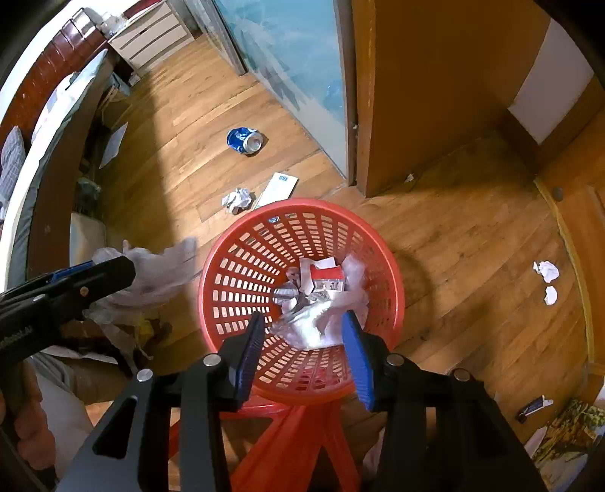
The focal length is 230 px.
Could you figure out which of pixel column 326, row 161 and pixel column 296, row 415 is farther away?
Pixel column 326, row 161.

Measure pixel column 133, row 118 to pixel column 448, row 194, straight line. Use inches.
59.5 inches.

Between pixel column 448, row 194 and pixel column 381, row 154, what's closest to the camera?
Pixel column 381, row 154.

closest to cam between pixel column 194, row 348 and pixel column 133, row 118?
Pixel column 194, row 348.

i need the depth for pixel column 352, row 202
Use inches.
21.7 inches.

